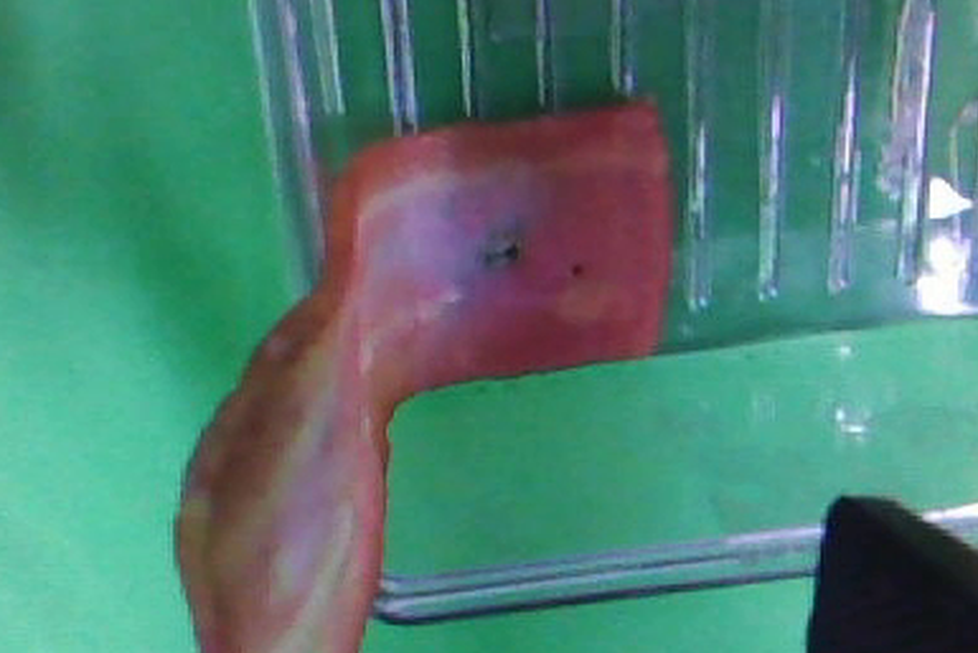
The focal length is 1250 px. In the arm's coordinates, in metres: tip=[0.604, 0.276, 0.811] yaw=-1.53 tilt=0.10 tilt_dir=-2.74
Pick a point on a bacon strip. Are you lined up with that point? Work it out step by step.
Bacon strip: at (420, 374)
Spot straight below the gripper: (341, 508)
Gap right in the image ≈ 0.014 m
Gap up in the image ≈ -0.019 m, ignoring height (the point only appears above the landing spot because of the viewpoint)
Image right, in the arm's axes = (cos(yaw), sin(yaw)) = (cos(-1.53), sin(-1.53)) = (0.041, -0.999)
Image up, in the arm's axes = (-sin(yaw), cos(yaw)) = (0.999, 0.041)
Move = gap right × image right + gap up × image up = 0.014 × (0.041, -0.999) + (-0.019) × (0.999, 0.041) = (-0.018, -0.015) m
New position = tip + move = (0.604, 0.276) + (-0.018, -0.015) = (0.586, 0.261) m
Length of the move = √((-0.018)² + (-0.015)²) = 0.023 m
Lined up (within 0.02 m)? 0.023 ≥ 0.02, so no
